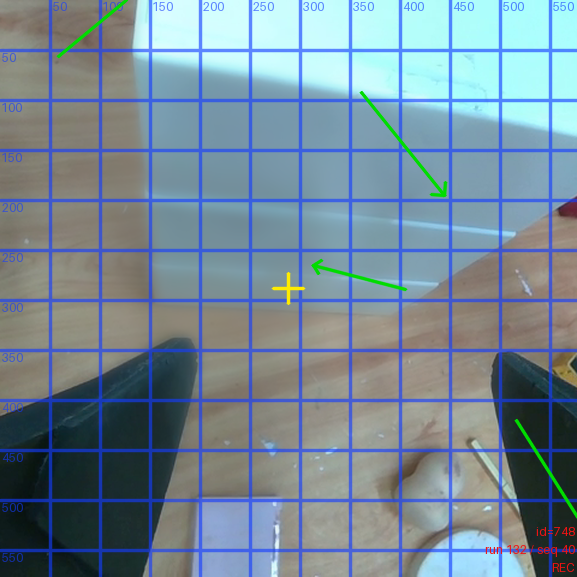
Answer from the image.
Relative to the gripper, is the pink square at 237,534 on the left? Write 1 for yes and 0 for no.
1
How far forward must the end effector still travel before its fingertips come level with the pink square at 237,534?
About 6 mm along the axis.
